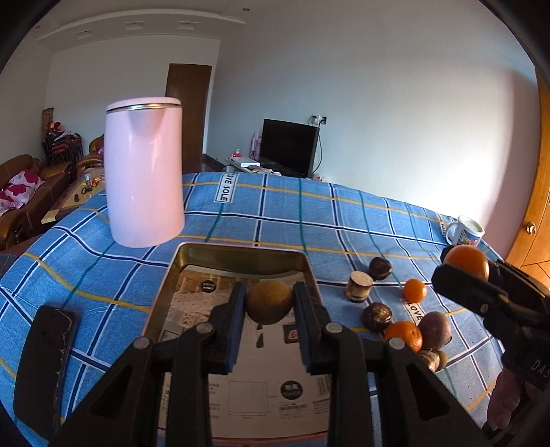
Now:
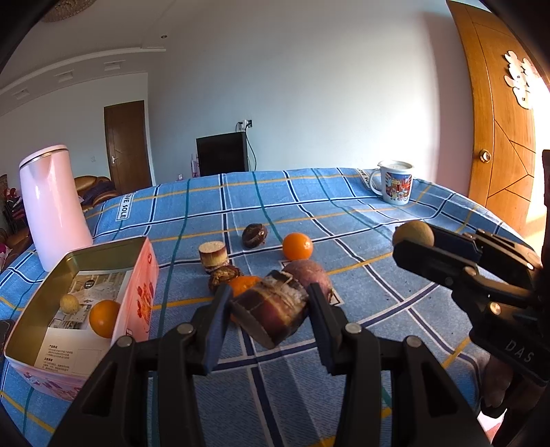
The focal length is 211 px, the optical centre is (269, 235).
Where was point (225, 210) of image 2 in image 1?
[338, 226]
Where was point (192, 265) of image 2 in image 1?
[334, 288]
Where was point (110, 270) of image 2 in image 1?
[237, 274]
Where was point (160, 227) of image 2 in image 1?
[274, 226]
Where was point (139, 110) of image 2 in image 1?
[205, 74]
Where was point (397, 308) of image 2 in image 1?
[466, 352]
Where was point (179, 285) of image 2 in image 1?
[332, 311]
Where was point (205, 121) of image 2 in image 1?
[276, 104]
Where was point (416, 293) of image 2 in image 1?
[475, 344]
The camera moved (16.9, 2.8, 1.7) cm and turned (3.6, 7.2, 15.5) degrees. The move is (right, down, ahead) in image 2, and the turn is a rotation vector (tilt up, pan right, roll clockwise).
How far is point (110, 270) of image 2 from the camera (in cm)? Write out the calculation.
Match in image 1: (237, 274)
Lens distortion: too large to triangulate
Depth by eye ≈ 23.4 cm
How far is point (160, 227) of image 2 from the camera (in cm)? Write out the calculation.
Match in image 1: (274, 226)
Lens distortion: too large to triangulate
Depth by eye ≈ 36.5 cm
